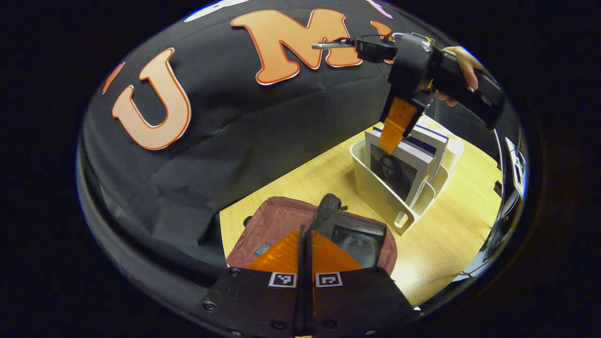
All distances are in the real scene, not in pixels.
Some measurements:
What is the direct line distance between the spot at column 315, row 137 and the spot at column 268, row 117? A rough figure will do.
21cm
Which is closer to the camera if you compare the spot at column 315, row 137 and the spot at column 372, row 186?
The spot at column 372, row 186
How far would I have to move to get from the spot at column 174, row 155 to the spot at column 248, row 117 in a straight line? A rough figure will do.
27cm
Which is the more distant of the spot at column 248, row 117 and the spot at column 320, row 248?
The spot at column 248, row 117
